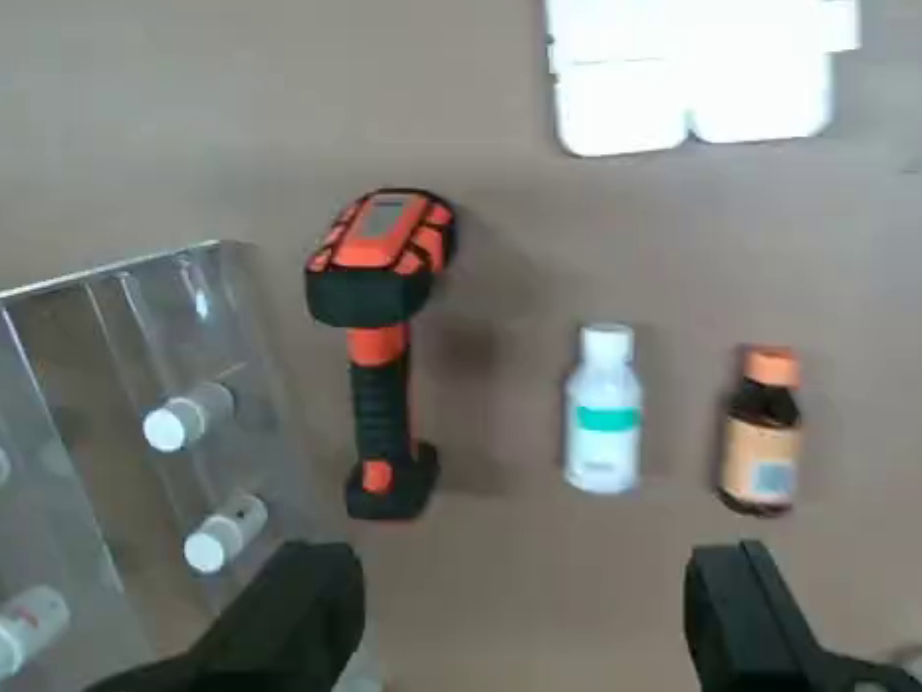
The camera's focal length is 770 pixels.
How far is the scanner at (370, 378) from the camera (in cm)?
46.3
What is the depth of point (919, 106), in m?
0.442
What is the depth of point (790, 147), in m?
0.454
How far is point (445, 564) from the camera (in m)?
0.539
